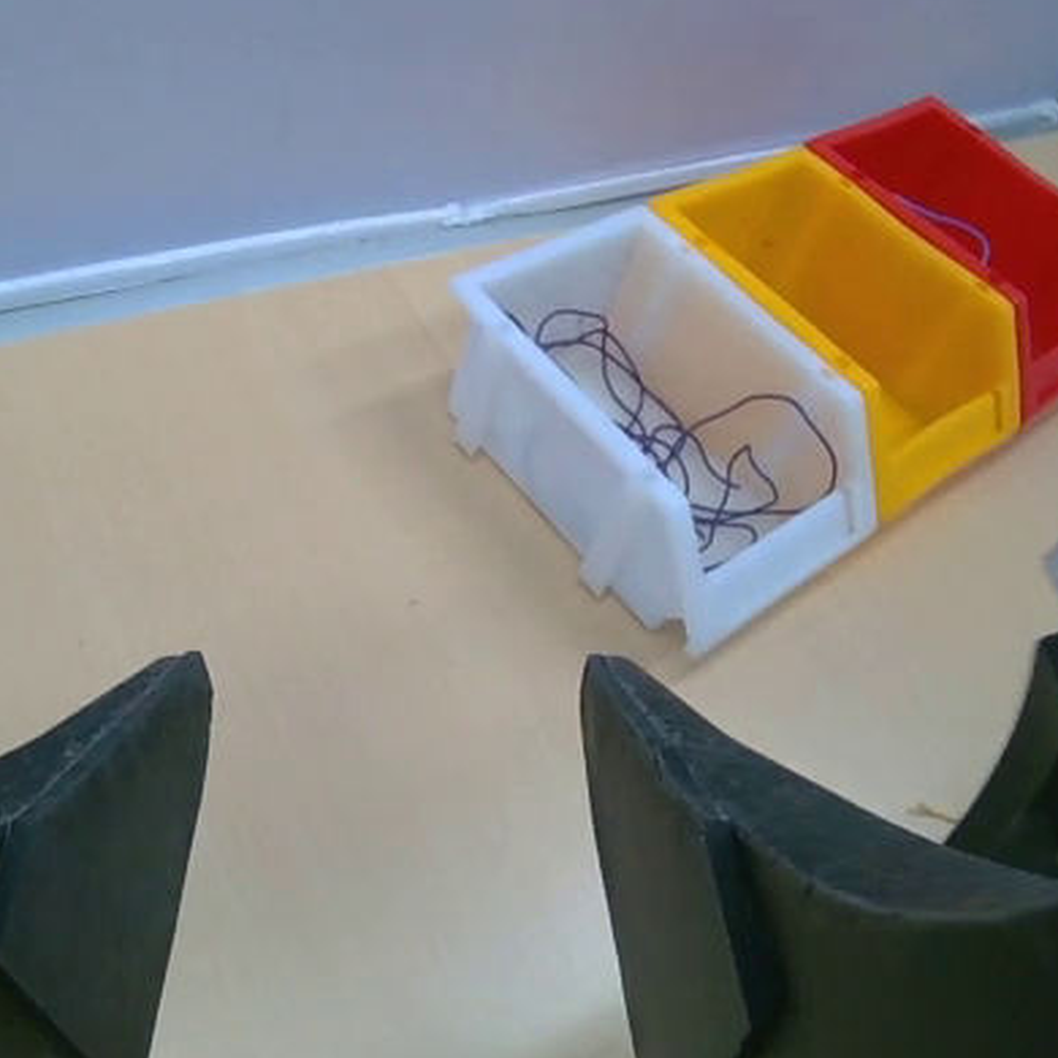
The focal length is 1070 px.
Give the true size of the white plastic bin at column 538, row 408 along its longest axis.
The overall length of the white plastic bin at column 538, row 408 works out to 18.7 centimetres.

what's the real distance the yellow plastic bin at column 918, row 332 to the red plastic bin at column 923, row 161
The estimated distance from the red plastic bin at column 923, row 161 to the yellow plastic bin at column 918, row 332 is 13.8 centimetres.

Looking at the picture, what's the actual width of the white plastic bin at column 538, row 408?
The physical width of the white plastic bin at column 538, row 408 comes out to 13.0 centimetres.

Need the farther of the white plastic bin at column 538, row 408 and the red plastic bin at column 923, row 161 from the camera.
Of the white plastic bin at column 538, row 408 and the red plastic bin at column 923, row 161, the more distant from the viewpoint is the red plastic bin.

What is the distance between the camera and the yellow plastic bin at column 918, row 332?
Seen from the camera, the yellow plastic bin at column 918, row 332 lies at a depth of 53.6 centimetres.

